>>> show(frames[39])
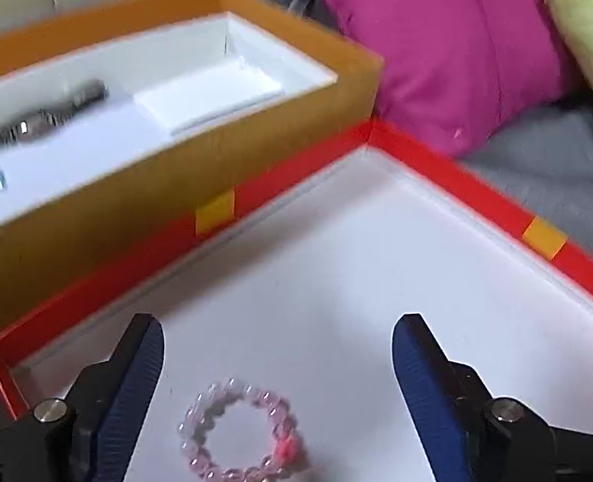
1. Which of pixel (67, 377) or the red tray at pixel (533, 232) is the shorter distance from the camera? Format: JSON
{"value": "pixel (67, 377)"}
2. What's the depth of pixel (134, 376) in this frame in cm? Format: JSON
{"value_cm": 9.2}
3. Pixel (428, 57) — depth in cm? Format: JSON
{"value_cm": 30.9}
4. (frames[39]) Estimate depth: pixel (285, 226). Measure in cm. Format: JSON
{"value_cm": 25.0}
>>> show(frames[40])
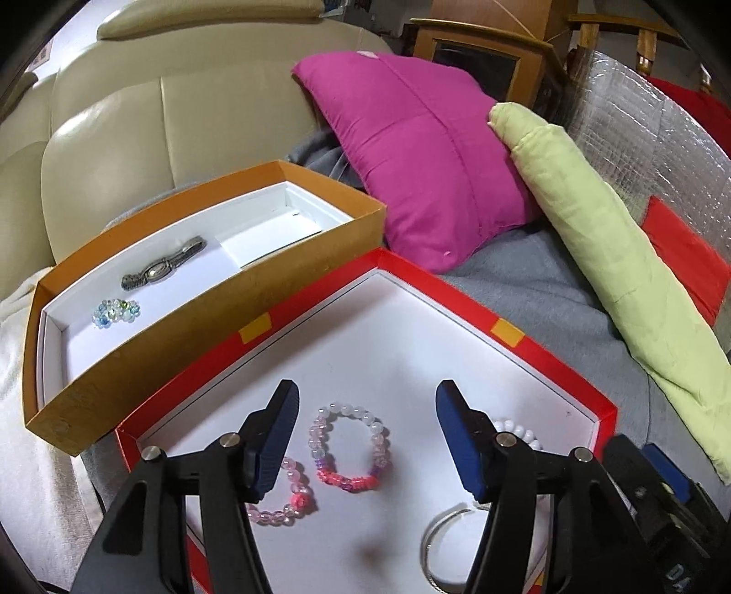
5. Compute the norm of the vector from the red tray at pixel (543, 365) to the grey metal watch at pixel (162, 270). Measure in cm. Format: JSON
{"value_cm": 36.9}
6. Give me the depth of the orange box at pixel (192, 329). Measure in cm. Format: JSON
{"value_cm": 16.1}
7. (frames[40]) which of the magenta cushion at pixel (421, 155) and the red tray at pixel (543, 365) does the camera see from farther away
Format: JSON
{"value": "magenta cushion"}
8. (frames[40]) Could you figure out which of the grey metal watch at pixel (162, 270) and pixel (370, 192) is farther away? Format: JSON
{"value": "pixel (370, 192)"}
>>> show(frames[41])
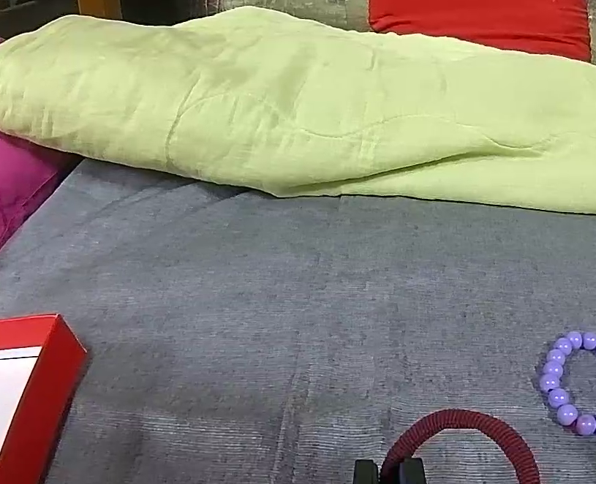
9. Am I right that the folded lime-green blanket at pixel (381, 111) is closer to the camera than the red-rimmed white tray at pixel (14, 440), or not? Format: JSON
{"value": false}
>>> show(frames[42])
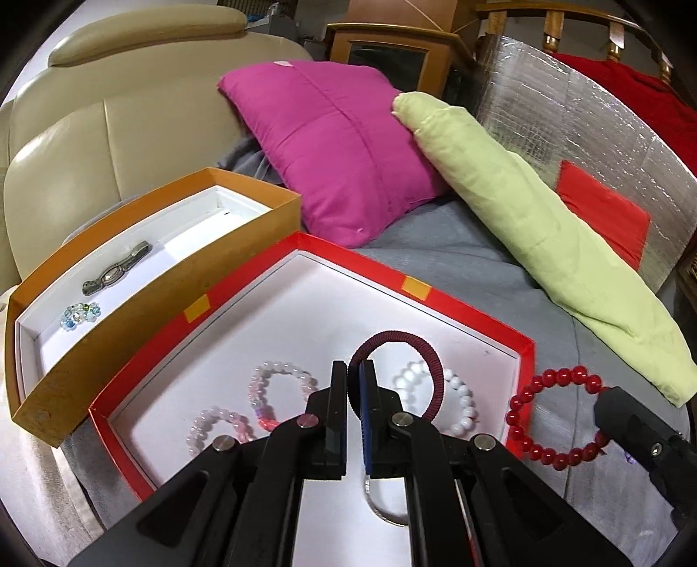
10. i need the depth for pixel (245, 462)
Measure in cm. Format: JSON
{"value_cm": 6.6}
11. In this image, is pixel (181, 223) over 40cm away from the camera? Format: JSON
{"value": false}
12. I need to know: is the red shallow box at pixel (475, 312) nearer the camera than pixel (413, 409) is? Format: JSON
{"value": false}
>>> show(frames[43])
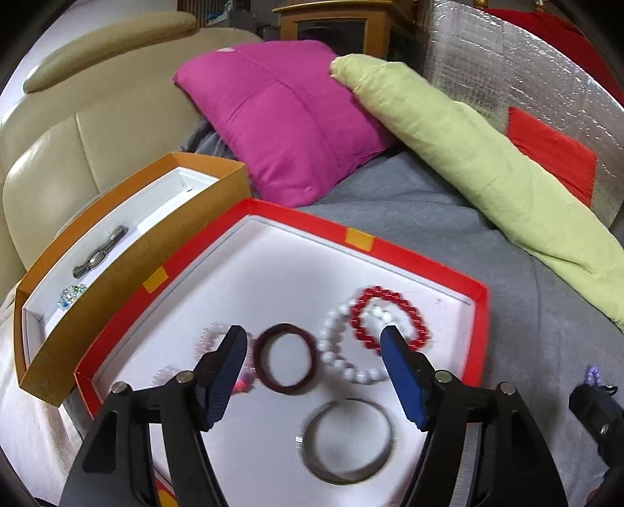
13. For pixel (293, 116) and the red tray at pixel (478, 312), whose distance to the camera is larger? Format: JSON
{"value": "pixel (293, 116)"}
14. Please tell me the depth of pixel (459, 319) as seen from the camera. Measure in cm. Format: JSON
{"value_cm": 17.8}
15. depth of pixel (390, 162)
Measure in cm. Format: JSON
{"value_cm": 34.7}
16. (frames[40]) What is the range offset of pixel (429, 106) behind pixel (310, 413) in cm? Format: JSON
{"value_cm": 10.9}
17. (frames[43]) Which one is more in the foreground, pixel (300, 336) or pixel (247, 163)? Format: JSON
{"value": "pixel (300, 336)"}
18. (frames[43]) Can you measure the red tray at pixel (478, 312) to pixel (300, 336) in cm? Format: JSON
{"value_cm": 15.0}
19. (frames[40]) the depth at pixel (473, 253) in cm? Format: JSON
{"value_cm": 31.7}
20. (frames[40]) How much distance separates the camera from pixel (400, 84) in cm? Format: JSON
{"value_cm": 28.0}
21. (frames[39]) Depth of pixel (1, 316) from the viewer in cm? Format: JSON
{"value_cm": 17.5}
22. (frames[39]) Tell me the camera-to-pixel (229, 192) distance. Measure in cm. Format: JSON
{"value_cm": 24.2}
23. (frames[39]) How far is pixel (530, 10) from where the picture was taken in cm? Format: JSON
{"value_cm": 33.9}
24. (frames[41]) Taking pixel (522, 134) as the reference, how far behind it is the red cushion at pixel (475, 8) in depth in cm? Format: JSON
{"value_cm": 36.6}
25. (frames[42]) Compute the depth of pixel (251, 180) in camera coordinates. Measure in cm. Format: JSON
{"value_cm": 30.0}
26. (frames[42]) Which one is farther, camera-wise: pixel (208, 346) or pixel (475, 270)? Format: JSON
{"value": "pixel (475, 270)"}
